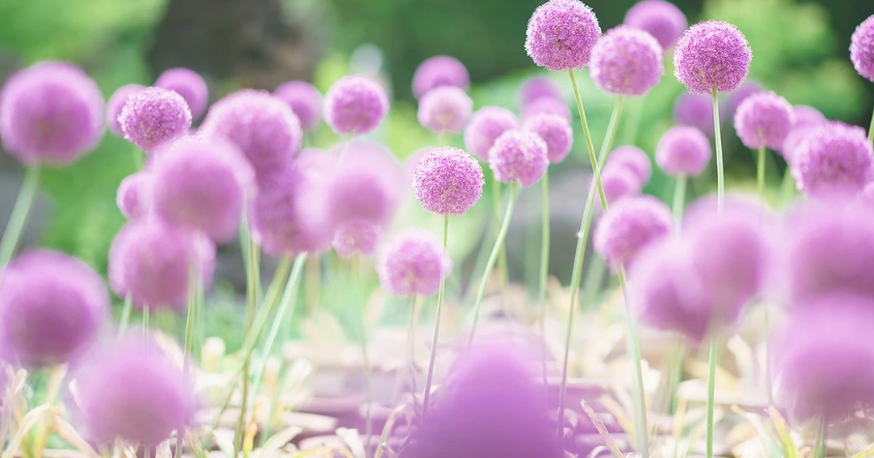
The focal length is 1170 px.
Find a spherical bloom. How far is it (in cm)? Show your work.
Position in the image: (131, 394)
Endpoints: (76, 387), (194, 401)
Apparent span = sqrt((194 - 76)^2 + (401 - 387)^2) = 119 px
True span ≈ 11.7 cm
Depth = focal length * true span / apparent span = 1170 * 11.7 / 119 = 115.0 cm
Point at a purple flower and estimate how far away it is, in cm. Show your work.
Position in the image: (413, 264)
Endpoints: (380, 275), (445, 253)
Apparent span = sqrt((445 - 380)^2 + (275 - 253)^2) = 69 px
True span ≈ 9.6 cm
Depth = focal length * true span / apparent span = 1170 * 9.6 / 69 = 162.8 cm
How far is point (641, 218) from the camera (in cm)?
138.6
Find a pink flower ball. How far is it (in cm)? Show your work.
Position in the image: (626, 61)
Endpoints: (590, 64), (661, 59)
Apparent span = sqrt((661 - 590)^2 + (64 - 59)^2) = 71 px
True span ≈ 8.8 cm
Depth = focal length * true span / apparent span = 1170 * 8.8 / 71 = 145.0 cm
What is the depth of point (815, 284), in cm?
110.7
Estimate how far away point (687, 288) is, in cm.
113.3
